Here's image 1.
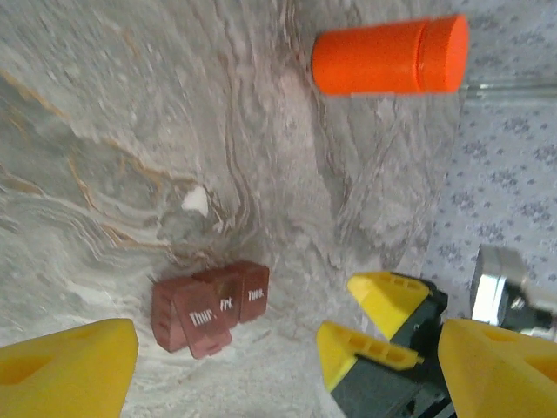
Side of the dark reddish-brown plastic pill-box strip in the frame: left.
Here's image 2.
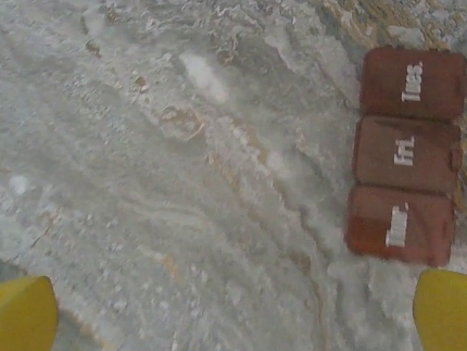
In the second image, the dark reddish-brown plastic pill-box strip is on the right.
